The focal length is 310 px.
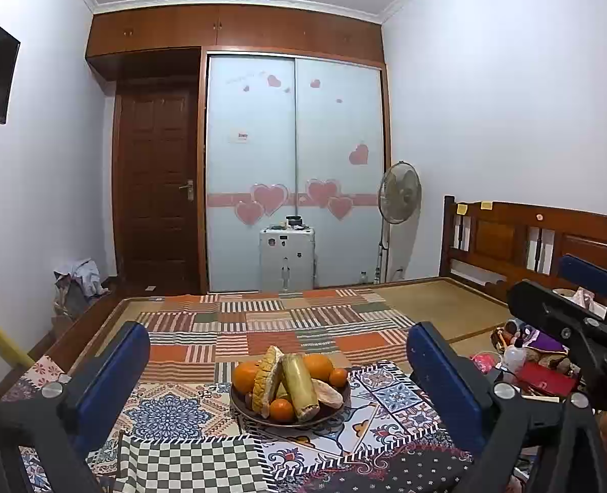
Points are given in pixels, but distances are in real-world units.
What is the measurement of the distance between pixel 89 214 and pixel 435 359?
2.799 metres

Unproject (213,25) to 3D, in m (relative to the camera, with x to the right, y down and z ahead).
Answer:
(-0.679, -1.756, 1.949)

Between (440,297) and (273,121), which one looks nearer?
(440,297)

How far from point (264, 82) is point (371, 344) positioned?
2.056 metres

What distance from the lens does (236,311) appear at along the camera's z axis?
1344mm

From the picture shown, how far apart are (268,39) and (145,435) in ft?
8.534

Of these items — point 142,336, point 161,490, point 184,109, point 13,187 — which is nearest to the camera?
point 142,336

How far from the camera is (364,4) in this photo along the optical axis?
6.819 feet

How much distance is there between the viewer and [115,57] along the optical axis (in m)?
1.829

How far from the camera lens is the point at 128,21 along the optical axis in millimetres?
1737

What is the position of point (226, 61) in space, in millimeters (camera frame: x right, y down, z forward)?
(-581, -1455, 2085)

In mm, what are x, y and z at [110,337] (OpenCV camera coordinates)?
(-718, 353, 979)

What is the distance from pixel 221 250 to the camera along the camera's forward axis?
2324 mm

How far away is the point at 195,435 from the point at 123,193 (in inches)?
110.04

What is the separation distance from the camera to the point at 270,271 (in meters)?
2.069

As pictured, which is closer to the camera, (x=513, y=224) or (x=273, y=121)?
(x=513, y=224)

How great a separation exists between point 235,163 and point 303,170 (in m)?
0.523

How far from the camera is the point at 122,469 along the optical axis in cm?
25.8

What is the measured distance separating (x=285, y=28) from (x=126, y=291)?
271.9cm

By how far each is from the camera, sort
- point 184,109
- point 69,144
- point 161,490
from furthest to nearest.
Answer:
point 184,109 → point 69,144 → point 161,490

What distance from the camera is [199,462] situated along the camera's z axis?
31.8 cm

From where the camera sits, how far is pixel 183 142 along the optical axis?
2640 millimetres

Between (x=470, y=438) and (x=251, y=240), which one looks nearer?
(x=470, y=438)
